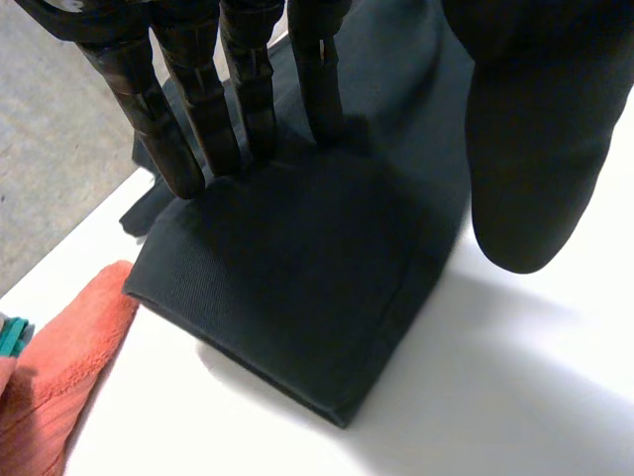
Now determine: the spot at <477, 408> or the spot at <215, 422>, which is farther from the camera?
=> The spot at <215, 422>, it's more distant.
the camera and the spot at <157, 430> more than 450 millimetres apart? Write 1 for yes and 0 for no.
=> 0
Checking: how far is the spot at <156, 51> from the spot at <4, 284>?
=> Estimated: 451 millimetres.
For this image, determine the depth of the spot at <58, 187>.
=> Depth: 621 millimetres.
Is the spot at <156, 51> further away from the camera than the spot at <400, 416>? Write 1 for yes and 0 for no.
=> 1
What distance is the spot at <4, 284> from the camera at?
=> I'd estimate 605 millimetres.
